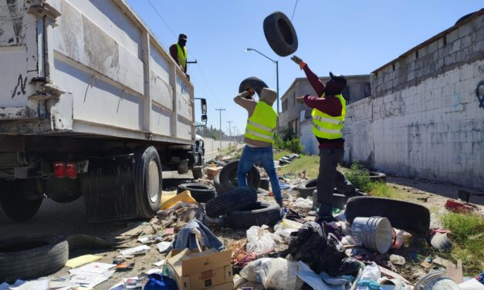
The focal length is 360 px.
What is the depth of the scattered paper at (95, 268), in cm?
329.9
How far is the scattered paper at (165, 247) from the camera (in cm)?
388.9
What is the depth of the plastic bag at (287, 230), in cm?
419.5
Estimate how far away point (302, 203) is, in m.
5.812
